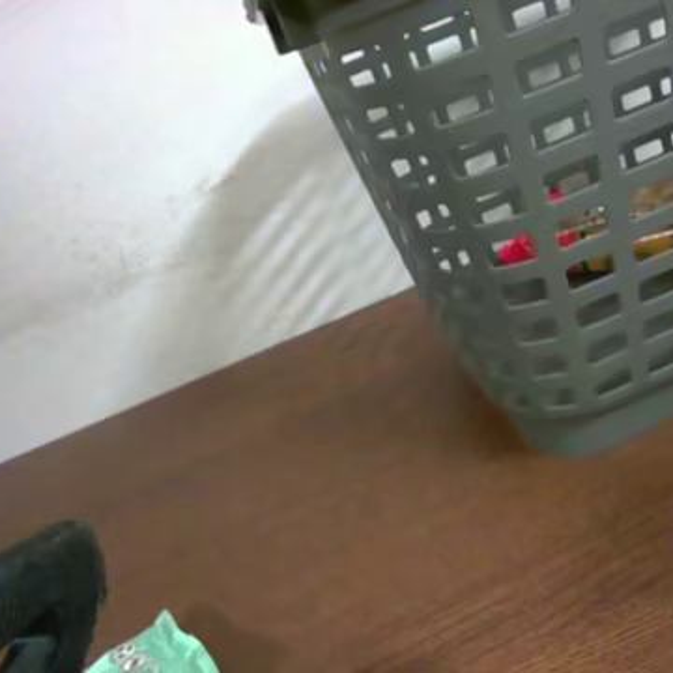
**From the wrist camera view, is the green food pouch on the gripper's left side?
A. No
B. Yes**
B. Yes

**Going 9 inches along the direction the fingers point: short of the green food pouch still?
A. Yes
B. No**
B. No

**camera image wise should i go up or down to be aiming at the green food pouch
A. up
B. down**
B. down

